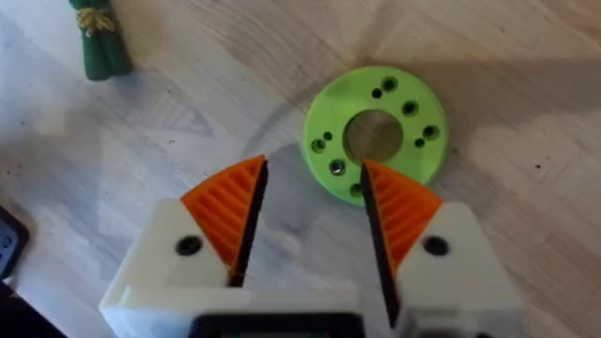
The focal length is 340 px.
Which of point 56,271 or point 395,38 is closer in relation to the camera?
point 395,38

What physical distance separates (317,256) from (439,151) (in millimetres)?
117

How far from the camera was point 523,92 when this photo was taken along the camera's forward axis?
0.21m

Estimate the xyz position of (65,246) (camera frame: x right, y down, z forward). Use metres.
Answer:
(-0.214, 0.074, 0.306)

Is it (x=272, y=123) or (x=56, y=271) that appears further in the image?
(x=56, y=271)

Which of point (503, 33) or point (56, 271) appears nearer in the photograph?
point (503, 33)

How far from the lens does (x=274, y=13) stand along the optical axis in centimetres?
22.9

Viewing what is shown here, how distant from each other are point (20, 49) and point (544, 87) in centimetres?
38.1

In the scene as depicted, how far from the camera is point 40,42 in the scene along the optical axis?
0.888 ft

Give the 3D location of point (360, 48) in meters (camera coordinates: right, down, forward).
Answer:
(0.036, -0.075, 0.222)

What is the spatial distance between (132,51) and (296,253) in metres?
0.19

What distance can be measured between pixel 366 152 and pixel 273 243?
0.10 m

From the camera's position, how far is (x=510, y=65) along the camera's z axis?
0.677 feet

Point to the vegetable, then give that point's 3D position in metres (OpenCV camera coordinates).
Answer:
(99, 42), at (-0.142, -0.084, 0.237)

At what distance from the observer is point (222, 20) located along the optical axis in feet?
0.78

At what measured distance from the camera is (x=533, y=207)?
21.9 centimetres

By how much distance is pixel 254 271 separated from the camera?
271 millimetres

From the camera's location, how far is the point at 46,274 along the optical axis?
317 millimetres
